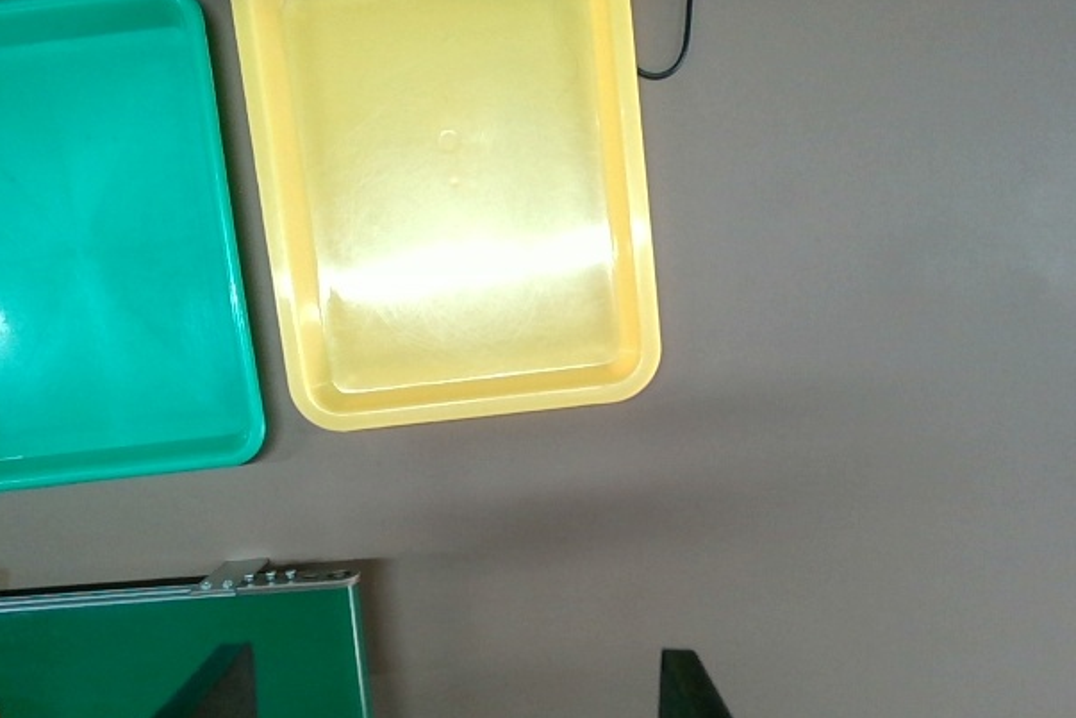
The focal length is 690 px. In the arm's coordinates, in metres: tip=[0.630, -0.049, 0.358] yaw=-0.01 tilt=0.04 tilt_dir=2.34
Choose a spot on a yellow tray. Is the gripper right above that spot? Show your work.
Yellow tray: pixel (446, 138)
Where the gripper would land: (503, 450)
Gap right in the picture: about -0.037 m
Gap up in the picture: about 0.228 m
Picture right, in the arm's axes = (cos(yaw), sin(yaw)) = (cos(-0.01), sin(-0.01)) = (1.000, -0.010)
Picture up, in the arm's axes = (-sin(yaw), cos(yaw)) = (0.010, 1.000)
Move = gap right * picture right + gap up * picture up = -0.037 * (1.000, -0.010) + 0.228 * (0.010, 1.000) = (-0.035, 0.228) m
Goal = tip + move = (0.630, -0.049) + (-0.035, 0.228) = (0.595, 0.179) m
Distance to move = sqrt((-0.035)^2 + 0.228^2) = 0.231 m
Lined up (within 0.02 m)? 0.231 >= 0.02, so no
